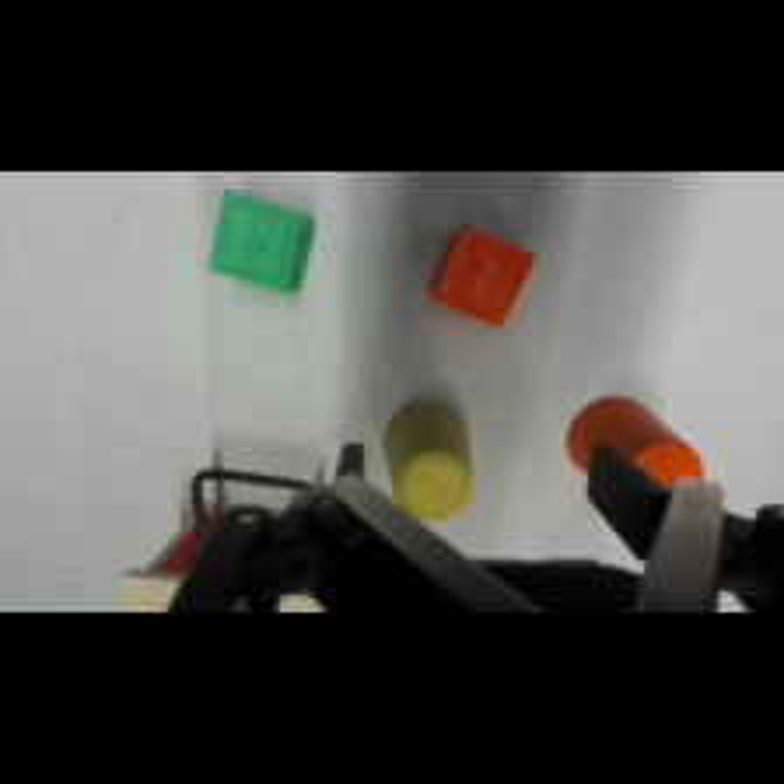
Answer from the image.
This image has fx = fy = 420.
**Question:** dist the orange cup located at (621,421) to the yellow cup located at (425,446)? Reply in plain English.
**Answer:** It's about 162 mm.

**Question:** Determine the physical width of the yellow cup located at (425,446). Reply in plain English.
**Answer:** Probably around 56 mm.

**Question:** Work out how long the yellow cup located at (425,446) is. Reply in plain English.
**Answer:** It comes to about 91 mm.

